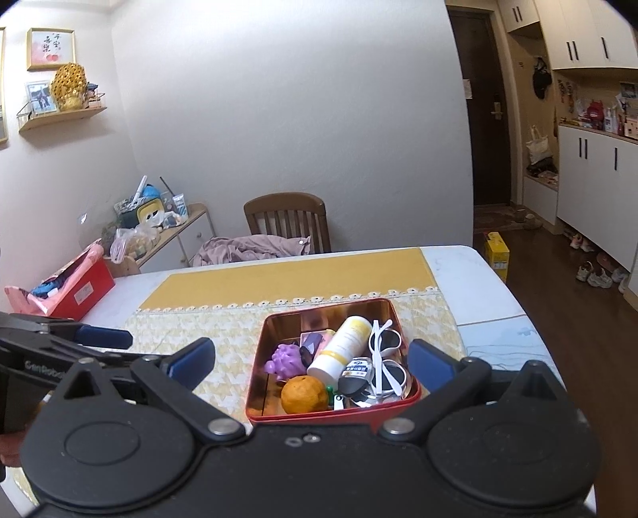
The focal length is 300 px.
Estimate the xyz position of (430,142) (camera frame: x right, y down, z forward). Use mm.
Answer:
(509, -568, 1133)

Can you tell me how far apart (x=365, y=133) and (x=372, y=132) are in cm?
3.1

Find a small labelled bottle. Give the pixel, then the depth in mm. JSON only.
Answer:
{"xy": [355, 372], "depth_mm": 318}

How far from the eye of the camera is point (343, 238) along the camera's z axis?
140.0 centimetres

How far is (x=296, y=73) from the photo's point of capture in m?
1.052

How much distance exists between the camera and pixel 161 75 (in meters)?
1.066

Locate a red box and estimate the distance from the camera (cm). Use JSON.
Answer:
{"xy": [75, 287], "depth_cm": 66.0}

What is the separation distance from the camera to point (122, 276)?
0.882m

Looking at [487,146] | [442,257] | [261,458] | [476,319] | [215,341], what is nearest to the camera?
[261,458]

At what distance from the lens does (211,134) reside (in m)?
1.213

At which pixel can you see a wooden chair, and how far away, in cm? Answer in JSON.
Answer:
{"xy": [286, 218], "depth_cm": 133.8}

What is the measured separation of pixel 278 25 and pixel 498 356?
1.385 m

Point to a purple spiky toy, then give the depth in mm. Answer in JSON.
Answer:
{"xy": [284, 358], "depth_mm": 359}

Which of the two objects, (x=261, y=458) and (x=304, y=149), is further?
(x=304, y=149)

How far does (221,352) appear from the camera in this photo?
465 millimetres

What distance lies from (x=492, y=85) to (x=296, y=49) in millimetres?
2251

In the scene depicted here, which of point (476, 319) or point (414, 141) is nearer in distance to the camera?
point (476, 319)

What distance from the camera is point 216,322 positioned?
0.546 metres

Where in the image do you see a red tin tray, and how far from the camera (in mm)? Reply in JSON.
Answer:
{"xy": [255, 382], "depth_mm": 331}

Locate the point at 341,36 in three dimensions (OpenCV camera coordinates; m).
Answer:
(0.118, -0.987, 0.949)

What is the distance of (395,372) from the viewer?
31.4 cm

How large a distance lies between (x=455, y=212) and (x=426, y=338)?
107.5 cm
